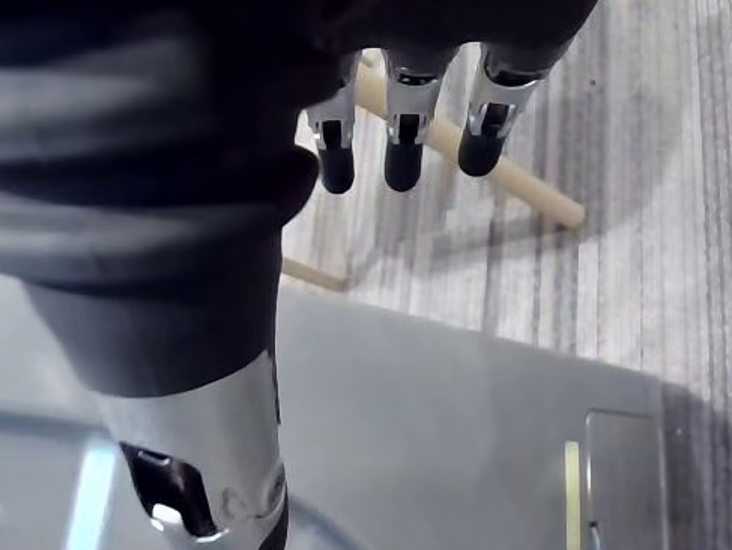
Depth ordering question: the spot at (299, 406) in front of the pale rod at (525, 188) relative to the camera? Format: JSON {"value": true}
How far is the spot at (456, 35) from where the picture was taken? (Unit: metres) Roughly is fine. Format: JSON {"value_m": 0.07}
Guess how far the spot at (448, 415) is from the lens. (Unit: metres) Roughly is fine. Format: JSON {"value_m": 0.23}
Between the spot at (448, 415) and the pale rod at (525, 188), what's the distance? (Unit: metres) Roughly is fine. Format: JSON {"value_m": 0.26}
